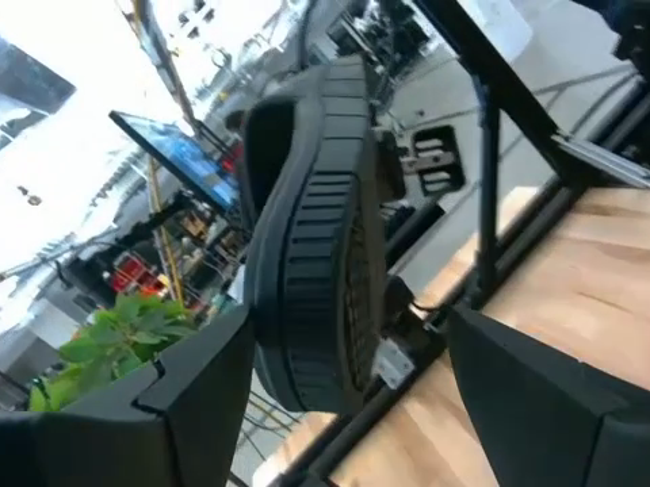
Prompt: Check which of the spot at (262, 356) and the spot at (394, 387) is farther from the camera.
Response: The spot at (394, 387)

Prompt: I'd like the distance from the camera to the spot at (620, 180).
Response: Approximately 66.9cm

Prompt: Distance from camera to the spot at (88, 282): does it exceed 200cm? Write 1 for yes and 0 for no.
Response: 0

